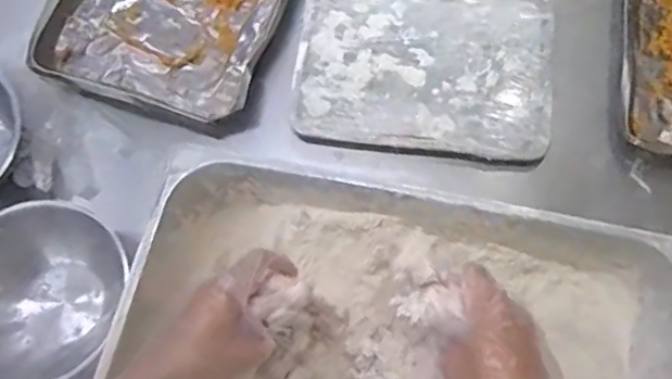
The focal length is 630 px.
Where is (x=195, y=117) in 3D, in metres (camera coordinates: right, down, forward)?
(-0.171, -0.089, 0.793)

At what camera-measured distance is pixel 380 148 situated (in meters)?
0.765

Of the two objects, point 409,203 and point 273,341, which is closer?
point 273,341

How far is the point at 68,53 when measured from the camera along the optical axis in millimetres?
825

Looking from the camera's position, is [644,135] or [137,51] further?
[137,51]

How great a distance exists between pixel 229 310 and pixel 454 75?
1.397ft

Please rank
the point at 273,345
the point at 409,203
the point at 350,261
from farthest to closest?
the point at 350,261
the point at 409,203
the point at 273,345

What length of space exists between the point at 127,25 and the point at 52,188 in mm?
232

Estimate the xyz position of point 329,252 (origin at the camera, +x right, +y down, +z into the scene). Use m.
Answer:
(-0.006, 0.070, 0.710)

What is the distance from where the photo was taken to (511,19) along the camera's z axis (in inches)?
31.17

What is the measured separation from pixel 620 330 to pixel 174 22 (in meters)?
0.664

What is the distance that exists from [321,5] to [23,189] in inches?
16.64

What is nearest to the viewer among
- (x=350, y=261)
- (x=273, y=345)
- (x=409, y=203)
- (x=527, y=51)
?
(x=273, y=345)

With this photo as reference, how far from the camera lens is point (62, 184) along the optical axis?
0.785 m

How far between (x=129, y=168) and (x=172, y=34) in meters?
0.187

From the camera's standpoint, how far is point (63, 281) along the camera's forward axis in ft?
2.487

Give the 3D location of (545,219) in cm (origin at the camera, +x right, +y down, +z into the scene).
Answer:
(20.3, 2.9, 59.5)

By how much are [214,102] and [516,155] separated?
38.0 centimetres

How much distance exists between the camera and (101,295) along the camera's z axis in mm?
762

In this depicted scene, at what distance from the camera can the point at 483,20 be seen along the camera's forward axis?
0.796m

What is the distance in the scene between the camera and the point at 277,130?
0.779 m

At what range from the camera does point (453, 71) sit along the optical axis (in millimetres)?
780

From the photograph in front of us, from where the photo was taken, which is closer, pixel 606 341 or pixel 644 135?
pixel 606 341
